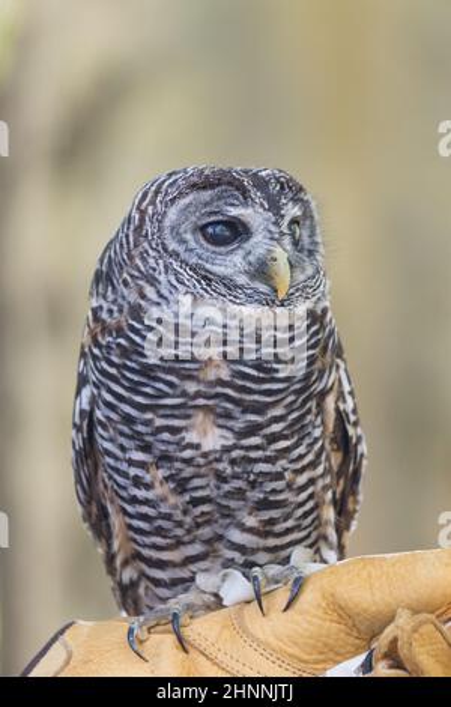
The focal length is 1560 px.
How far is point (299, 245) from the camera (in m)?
0.871
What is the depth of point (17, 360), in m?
0.886
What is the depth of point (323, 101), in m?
0.876
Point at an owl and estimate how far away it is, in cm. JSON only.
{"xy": [217, 402], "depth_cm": 88.6}
